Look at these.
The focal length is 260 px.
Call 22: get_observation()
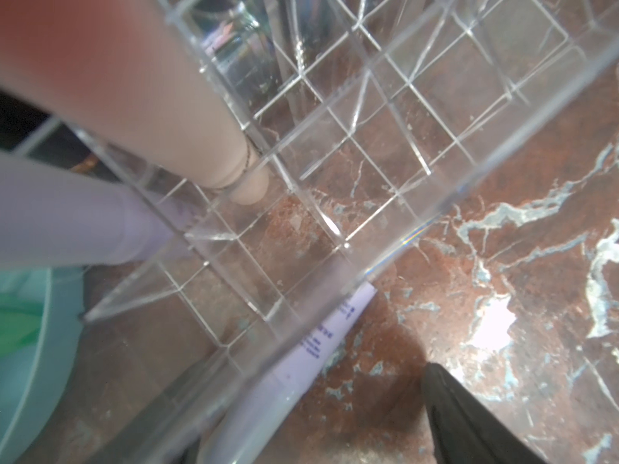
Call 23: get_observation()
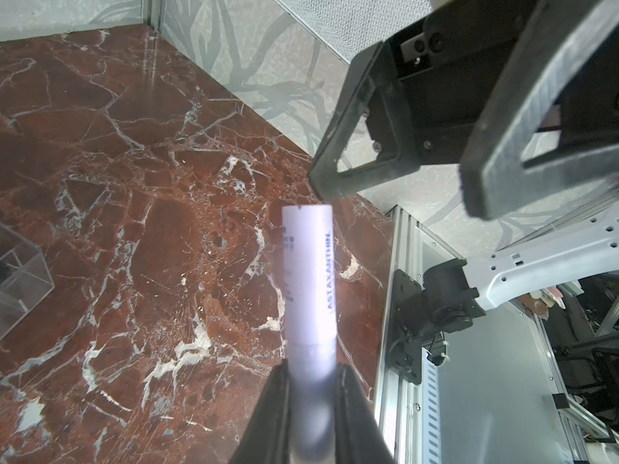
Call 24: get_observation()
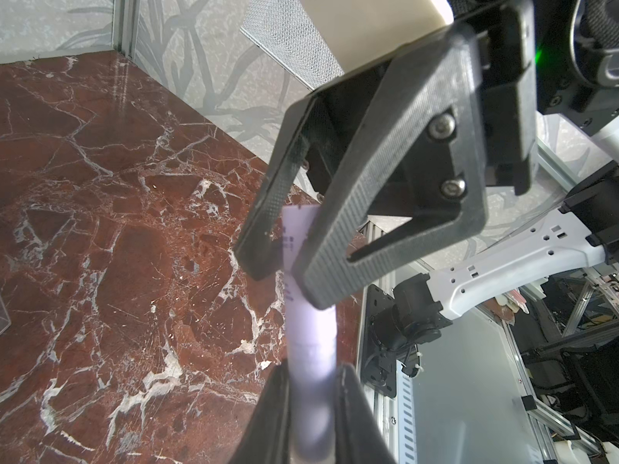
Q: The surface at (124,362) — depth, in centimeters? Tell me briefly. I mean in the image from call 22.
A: Roughly 10.3 cm.
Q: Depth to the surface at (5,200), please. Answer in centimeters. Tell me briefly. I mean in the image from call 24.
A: Maybe 30.9 cm.
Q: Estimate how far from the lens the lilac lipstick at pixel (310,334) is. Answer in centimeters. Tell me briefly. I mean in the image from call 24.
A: Somewhere near 8.1 cm.
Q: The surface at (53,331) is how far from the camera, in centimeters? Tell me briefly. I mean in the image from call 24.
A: Depth: 26.7 cm.
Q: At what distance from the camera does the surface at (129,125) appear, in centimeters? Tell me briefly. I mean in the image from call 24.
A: About 47.2 cm.
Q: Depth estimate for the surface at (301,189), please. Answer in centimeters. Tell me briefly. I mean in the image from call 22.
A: 10.0 cm, roughly.
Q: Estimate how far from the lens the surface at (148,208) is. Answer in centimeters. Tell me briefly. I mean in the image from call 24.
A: 40.3 cm, roughly.
